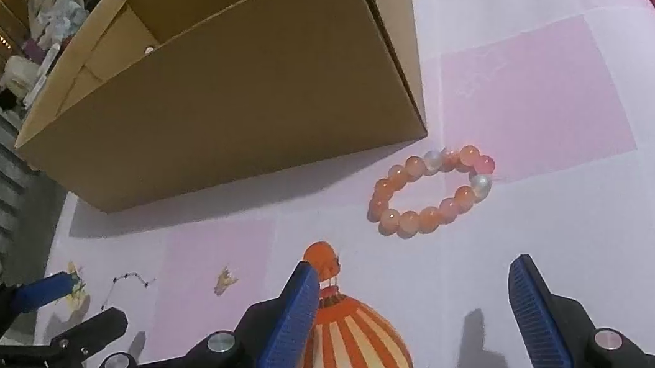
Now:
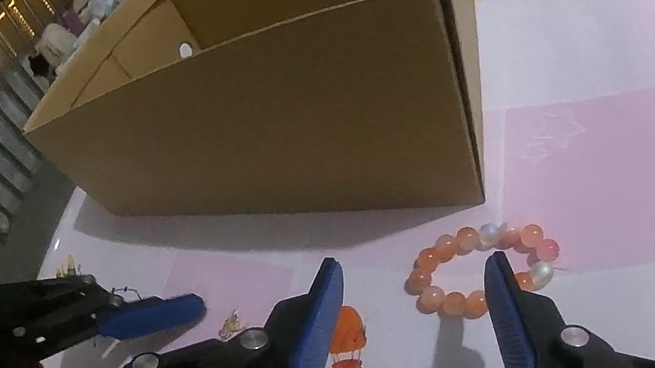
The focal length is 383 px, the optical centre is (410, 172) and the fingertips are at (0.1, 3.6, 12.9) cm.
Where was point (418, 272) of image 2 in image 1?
[375, 199]
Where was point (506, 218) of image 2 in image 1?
[446, 144]
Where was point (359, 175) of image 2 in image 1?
[316, 125]
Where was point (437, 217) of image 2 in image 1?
[388, 154]
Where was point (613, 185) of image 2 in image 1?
[537, 104]
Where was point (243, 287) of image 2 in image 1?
[231, 246]
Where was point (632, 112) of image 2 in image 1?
[551, 42]
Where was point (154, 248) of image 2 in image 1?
[148, 232]
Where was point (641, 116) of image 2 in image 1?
[559, 44]
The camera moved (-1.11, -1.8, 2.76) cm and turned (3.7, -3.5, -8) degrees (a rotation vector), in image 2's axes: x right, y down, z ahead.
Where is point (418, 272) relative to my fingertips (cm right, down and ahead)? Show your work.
Same point in image 1: (375, 199)
Lens distortion: small
Without the rotation = (375, 199) rotated by (-3.7, 3.5, 8) degrees = (393, 220)
Parallax in y = 220 - 272 = -52 px
Pixels from centre = 220 - 172 = 48 px
Depth = (focal length * move down - pixels from centre * move ahead) / parallax = (383 * (-1.8) - 48 * 2.76) / (-52) = (-689.4 - 132.48) / (-52) = -821.88 / (-52) = 15.8 cm
Right of the camera = (x - centre x) * depth / focal length = (418 - 410) * 15.8 / 383 = 0.3 cm
Down from the camera = (y - centre y) * depth / focal length = (272 - 172) * 15.8 / 383 = 4.1 cm
From the fingertips = (right, down, depth) - fingertips = (0.3, 4.1, 15.8) - (0.1, 3.6, 12.9) = (0.2, 0.5, 2.9) cm
Between the fingers? no
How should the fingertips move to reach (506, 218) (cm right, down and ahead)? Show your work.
Same point in image 1: (446, 144)
Lens distortion: small
Without the rotation = (446, 144) rotated by (-3.7, 3.5, 8) degrees = (471, 176)
Parallax in y = 176 - 218 = -42 px
Pixels from centre = 176 - 172 = 4 px
Depth = (focal length * move down - pixels from centre * move ahead) / parallax = (383 * (-1.8) - 4 * 2.76) / (-42) = (-689.4 - 11.04) / (-42) = -700.44 / (-42) = 16.7 cm
Right of the camera = (x - centre x) * depth / focal length = (506 - 410) * 16.7 / 383 = 4.2 cm
Down from the camera = (y - centre y) * depth / focal length = (218 - 172) * 16.7 / 383 = 2.0 cm
From the fingertips = (right, down, depth) - fingertips = (4.2, 2.0, 16.7) - (0.1, 3.6, 12.9) = (4.1, -1.6, 3.8) cm
Between the fingers? no
